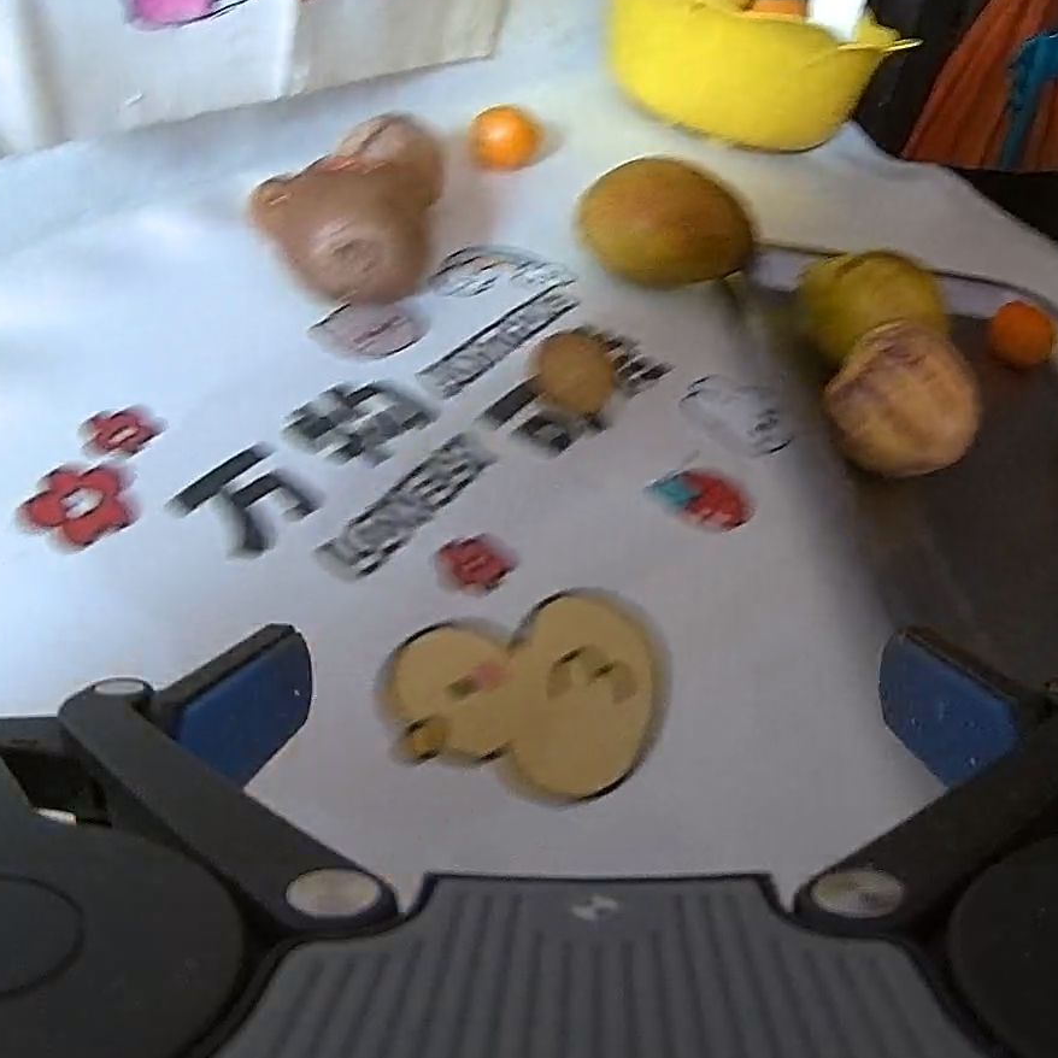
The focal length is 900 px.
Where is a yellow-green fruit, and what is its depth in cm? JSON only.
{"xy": [657, 221], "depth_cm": 34.1}
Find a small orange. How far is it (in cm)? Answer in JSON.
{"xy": [1018, 329], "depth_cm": 38.4}
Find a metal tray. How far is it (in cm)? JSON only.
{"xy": [1052, 569], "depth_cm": 27.9}
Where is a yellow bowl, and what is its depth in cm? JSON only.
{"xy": [751, 80], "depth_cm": 49.8}
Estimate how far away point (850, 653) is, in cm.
23.0
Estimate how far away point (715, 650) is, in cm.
22.2
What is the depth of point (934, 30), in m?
0.84
